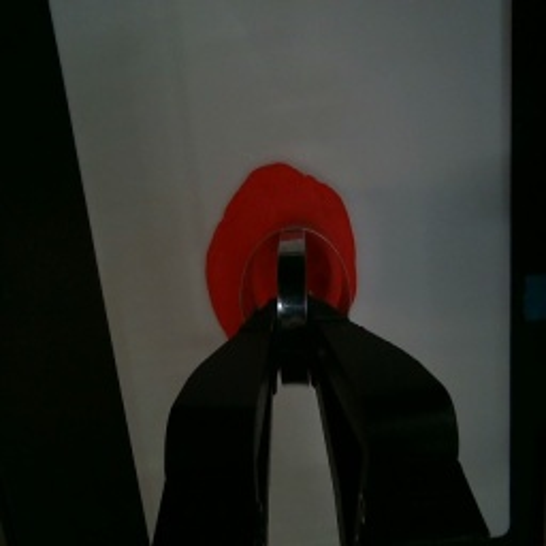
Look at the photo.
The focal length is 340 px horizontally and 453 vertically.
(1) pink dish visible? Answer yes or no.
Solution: no
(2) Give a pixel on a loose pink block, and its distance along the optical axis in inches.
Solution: loose pink block not found
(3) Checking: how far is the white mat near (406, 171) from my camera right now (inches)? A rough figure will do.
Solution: approx. 8 in
